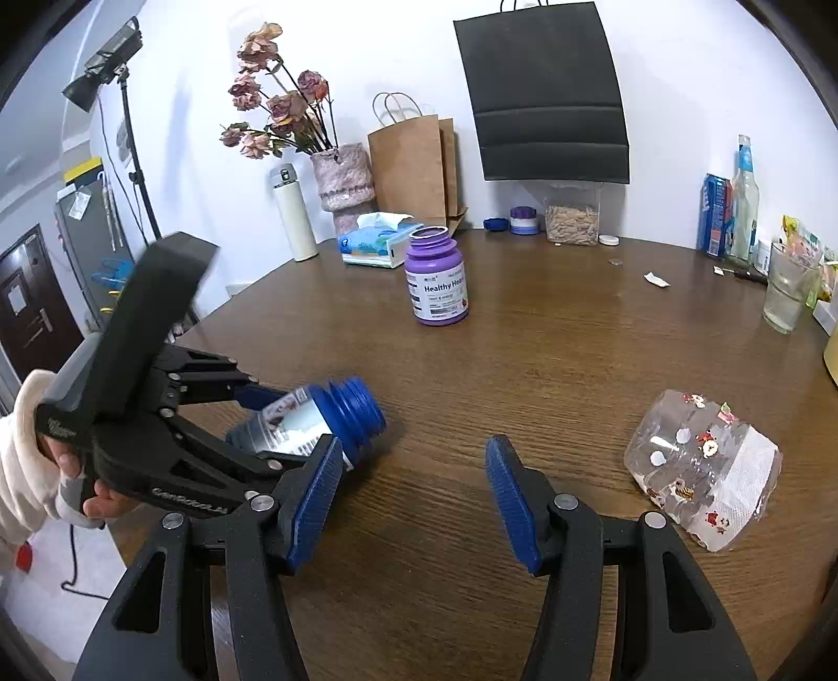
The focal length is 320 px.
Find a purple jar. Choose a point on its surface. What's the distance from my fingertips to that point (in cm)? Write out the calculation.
Where the fingertips would meet: pixel (416, 443), depth ≈ 12.9 cm
Purple jar: pixel (437, 283), depth ≈ 32.1 cm
Forward = object depth - fingertip depth = 32.1 - 12.9 = 19.2 cm
Right of the fingertips ≈ 2.3 cm
Down from the fingertips ≈ -10.8 cm
Total distance = √(forward² + right² + down²) = √(19.2² + 2.3² + (-10.8)²) = 22.1 cm
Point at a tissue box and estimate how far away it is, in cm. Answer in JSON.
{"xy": [377, 246], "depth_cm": 51.2}
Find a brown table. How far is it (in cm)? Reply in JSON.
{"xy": [576, 341], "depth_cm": 28.8}
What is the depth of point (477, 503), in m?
0.18
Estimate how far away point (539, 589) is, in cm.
12.7
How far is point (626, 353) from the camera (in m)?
0.26
